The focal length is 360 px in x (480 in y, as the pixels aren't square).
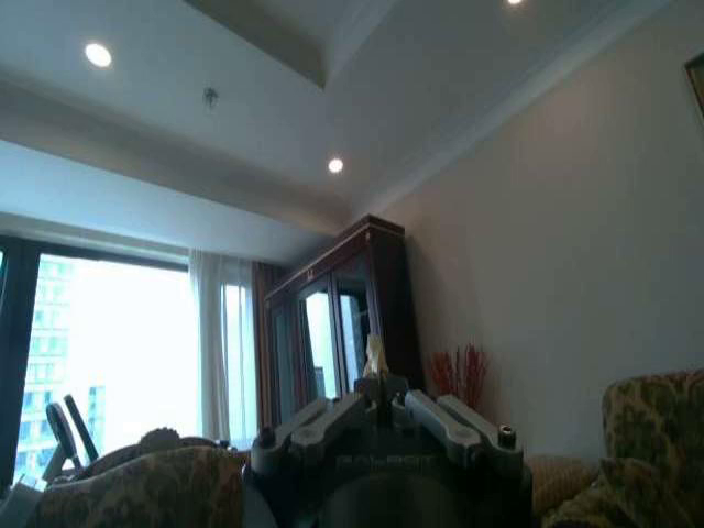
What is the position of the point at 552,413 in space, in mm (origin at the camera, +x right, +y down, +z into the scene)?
(1132, 611, 2040)

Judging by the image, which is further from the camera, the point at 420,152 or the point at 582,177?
the point at 420,152

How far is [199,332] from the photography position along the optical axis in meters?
3.265

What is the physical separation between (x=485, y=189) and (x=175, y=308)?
9.500 feet

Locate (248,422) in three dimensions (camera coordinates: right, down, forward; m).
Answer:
(-1.007, 1.068, 3.350)

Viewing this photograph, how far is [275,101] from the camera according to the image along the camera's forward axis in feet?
7.385

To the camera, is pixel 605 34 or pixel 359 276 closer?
pixel 605 34

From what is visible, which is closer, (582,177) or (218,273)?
(582,177)

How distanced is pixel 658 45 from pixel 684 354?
1182 mm

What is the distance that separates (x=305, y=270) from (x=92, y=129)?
1694 mm

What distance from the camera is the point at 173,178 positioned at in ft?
7.899

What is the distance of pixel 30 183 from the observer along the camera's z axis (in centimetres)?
212.1

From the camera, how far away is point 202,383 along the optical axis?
3176mm

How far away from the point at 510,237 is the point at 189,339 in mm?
2829

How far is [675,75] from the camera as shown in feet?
5.828

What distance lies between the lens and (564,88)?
7.081 ft

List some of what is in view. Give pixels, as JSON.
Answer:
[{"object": "scrap", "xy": [374, 356]}]

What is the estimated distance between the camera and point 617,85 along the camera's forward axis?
195.7 cm
